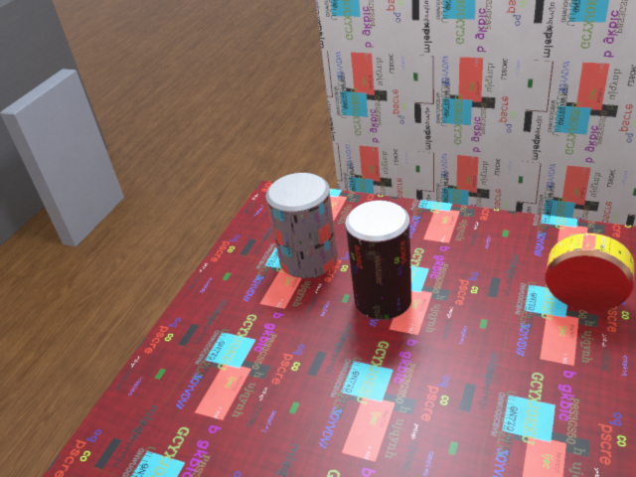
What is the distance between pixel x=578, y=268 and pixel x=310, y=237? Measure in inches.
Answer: 11.4
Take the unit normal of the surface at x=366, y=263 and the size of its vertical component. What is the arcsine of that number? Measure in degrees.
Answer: 0
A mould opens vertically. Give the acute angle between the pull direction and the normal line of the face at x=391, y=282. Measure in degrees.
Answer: 90
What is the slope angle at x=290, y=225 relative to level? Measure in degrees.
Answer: 90
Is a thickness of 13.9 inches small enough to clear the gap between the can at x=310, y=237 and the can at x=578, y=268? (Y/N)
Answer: N
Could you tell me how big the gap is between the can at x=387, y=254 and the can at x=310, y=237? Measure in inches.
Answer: 2.0
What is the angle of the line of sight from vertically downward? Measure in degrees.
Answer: 51
